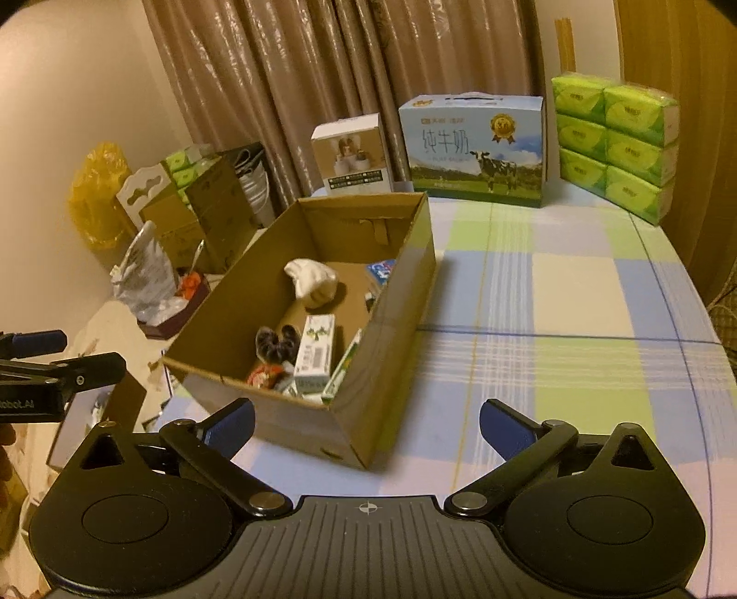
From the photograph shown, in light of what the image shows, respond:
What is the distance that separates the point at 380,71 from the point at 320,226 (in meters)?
1.12

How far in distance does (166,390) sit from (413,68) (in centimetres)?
151.5

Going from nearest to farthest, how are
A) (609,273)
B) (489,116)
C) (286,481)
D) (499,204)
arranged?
(286,481) → (609,273) → (489,116) → (499,204)

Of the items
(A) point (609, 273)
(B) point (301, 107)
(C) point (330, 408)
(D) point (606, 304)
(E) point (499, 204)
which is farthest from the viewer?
(B) point (301, 107)

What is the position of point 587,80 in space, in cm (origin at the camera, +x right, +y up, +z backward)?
(42.5, 45.8, -43.8)

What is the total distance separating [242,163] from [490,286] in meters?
1.37

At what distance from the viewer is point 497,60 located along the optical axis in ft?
3.51

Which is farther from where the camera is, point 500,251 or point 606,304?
point 500,251

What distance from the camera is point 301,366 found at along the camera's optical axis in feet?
1.22

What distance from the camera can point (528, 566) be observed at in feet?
0.13

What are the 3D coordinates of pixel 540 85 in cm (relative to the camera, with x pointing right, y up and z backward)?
(74.0, 99.4, -108.4)

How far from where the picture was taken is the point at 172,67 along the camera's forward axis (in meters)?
1.29

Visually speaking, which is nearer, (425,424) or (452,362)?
(425,424)

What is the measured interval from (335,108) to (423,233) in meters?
1.29

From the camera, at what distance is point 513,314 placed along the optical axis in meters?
0.43

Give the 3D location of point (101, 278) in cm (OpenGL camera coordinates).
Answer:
(-131.5, 20.3, -133.9)

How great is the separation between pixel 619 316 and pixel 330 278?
1.369 feet

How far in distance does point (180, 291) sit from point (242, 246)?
401 millimetres

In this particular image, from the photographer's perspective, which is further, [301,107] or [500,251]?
[301,107]

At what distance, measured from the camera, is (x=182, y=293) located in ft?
3.57

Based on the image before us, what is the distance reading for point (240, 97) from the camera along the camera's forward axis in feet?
4.54

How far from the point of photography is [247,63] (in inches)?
48.35

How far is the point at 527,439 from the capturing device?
0.09 metres
